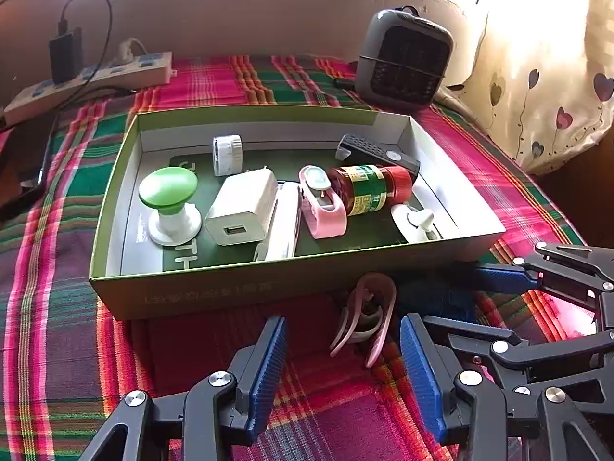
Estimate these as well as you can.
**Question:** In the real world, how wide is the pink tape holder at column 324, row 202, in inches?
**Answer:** 0.9 inches

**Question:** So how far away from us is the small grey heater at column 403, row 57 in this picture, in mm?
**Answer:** 310 millimetres

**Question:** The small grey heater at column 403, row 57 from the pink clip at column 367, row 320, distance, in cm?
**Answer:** 32.3 centimetres

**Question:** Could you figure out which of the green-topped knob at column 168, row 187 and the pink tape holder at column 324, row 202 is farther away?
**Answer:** the pink tape holder

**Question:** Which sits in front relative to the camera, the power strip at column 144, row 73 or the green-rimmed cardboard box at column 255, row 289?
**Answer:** the green-rimmed cardboard box

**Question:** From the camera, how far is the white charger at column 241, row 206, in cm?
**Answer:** 14.1 centimetres

